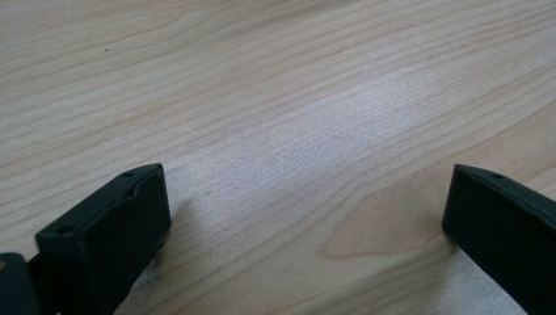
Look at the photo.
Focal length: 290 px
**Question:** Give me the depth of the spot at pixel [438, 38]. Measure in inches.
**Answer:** 5.4 inches

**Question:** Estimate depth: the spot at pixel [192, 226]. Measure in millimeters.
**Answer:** 96 millimeters

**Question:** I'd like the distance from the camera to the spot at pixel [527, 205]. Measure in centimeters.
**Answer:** 6.1 centimeters

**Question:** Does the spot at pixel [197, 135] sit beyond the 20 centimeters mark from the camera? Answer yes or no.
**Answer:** no

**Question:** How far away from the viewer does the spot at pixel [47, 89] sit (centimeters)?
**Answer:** 12.2 centimeters

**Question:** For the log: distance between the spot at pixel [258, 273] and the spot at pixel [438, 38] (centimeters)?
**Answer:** 13.6 centimeters

